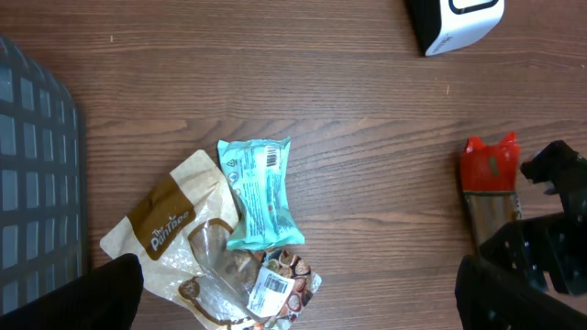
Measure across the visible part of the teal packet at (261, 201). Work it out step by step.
True size ≈ 12.5 cm
Endpoints: (255, 139), (266, 248)
Apparent size = √((266 - 255)² + (248 - 139)²) = 110 px
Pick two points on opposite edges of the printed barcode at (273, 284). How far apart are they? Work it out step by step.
True size ≈ 2.3 cm
Endpoints: (265, 280), (285, 289)
Apparent size = √((285 - 265)² + (289 - 280)²) = 22 px
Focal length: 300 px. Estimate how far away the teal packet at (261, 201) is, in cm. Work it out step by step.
Depth = focal length · true size / apparent size = 300 · 12.5 / 110 = 34.1 cm
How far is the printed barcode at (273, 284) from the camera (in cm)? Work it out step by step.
Depth = focal length · true size / apparent size = 300 · 2.3 / 22 = 31.4 cm
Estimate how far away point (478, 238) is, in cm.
38.1
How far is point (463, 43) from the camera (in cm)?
39.7
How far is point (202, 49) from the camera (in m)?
0.360
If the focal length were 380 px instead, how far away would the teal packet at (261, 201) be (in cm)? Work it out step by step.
Depth = focal length · true size / apparent size = 380 · 12.5 / 110 = 43.2 cm
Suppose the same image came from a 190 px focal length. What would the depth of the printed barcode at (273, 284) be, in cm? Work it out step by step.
Depth = focal length · true size / apparent size = 190 · 2.3 / 22 = 19.9 cm
